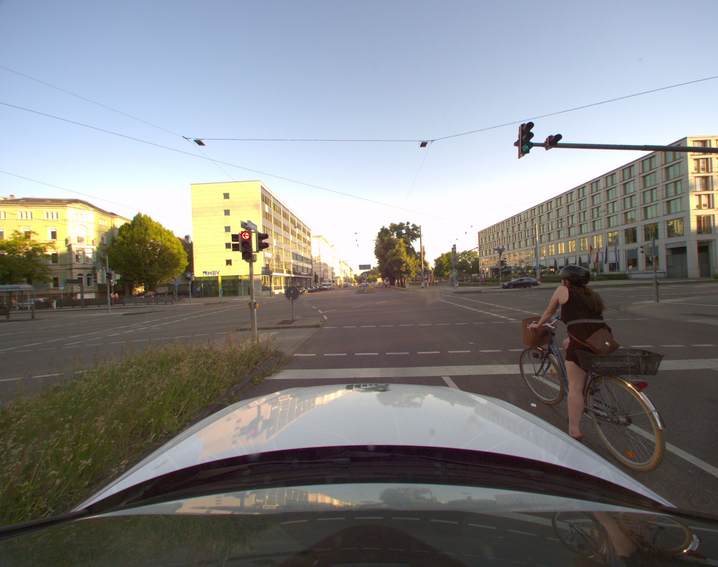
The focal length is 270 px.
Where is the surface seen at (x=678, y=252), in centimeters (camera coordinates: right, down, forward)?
(5570, -508, 4755)

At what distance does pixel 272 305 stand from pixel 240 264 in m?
35.2

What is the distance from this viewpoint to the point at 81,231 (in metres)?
45.5

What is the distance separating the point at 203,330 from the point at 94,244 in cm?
5440

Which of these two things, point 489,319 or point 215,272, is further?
point 215,272

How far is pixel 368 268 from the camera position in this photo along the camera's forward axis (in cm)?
4635

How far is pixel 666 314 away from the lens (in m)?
10.8

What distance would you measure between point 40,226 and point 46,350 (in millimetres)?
55360

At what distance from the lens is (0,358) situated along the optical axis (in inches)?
304

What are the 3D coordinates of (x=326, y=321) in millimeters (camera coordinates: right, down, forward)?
(-1615, 1650, 11457)

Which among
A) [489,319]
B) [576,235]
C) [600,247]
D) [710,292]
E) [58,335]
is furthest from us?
[576,235]

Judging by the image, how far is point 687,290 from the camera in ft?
63.7

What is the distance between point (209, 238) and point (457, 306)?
53.4m

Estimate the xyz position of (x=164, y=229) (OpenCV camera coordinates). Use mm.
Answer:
(-37089, -9606, 49848)

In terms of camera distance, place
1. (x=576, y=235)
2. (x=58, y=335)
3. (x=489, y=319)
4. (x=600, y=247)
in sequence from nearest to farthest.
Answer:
(x=489, y=319) → (x=58, y=335) → (x=600, y=247) → (x=576, y=235)

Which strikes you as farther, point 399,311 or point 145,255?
point 145,255

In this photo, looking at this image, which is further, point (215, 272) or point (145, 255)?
point (215, 272)

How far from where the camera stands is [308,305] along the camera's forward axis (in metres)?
19.8

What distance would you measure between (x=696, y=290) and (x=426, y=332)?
2432 centimetres

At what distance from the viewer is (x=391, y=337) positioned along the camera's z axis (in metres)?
7.72

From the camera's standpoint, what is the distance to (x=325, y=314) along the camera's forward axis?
13992 millimetres

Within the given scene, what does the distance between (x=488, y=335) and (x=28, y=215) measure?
224 ft

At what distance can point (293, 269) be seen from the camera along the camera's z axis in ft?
249
